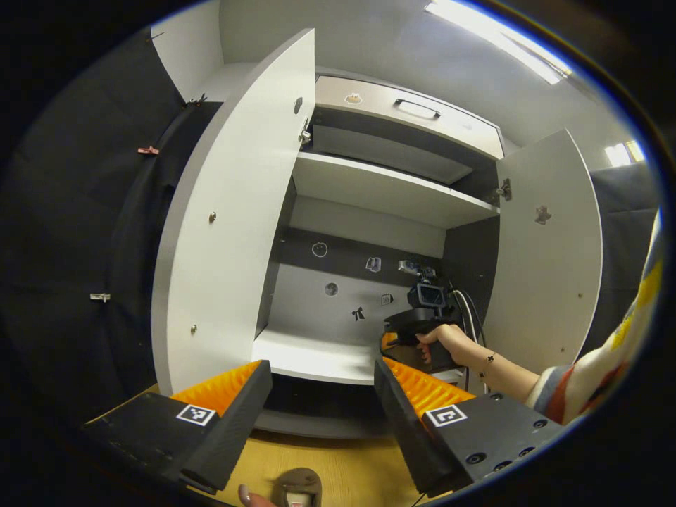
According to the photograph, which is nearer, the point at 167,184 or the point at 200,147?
the point at 200,147

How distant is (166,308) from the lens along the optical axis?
0.374ft

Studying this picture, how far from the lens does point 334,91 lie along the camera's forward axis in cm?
42.4

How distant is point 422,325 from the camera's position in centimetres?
36.0

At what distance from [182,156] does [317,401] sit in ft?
3.90

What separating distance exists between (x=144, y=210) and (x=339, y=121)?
87.4cm

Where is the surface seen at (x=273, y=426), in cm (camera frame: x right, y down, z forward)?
(-13.3, 42.9, 33.7)

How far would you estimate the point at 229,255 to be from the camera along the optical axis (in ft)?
0.69

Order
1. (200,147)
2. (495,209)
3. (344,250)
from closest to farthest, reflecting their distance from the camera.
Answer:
(200,147)
(495,209)
(344,250)

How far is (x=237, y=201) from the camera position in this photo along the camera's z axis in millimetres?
201

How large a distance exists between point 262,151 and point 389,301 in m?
0.58

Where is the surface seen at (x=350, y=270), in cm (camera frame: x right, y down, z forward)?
(3.6, 5.5, 65.4)

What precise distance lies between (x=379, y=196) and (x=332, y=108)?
27.9 cm

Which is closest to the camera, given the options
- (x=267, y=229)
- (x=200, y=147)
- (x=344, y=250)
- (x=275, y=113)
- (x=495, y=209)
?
(x=200, y=147)

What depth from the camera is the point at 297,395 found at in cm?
49.7

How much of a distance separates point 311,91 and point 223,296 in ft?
1.45

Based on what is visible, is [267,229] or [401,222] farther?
[401,222]

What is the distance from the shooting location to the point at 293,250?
643mm

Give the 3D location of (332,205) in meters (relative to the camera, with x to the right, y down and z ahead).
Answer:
(-0.015, -0.166, 0.666)

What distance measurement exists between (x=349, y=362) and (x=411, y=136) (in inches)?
25.16

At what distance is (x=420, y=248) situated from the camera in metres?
0.68

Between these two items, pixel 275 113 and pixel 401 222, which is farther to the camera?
pixel 401 222

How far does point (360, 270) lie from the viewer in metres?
0.66
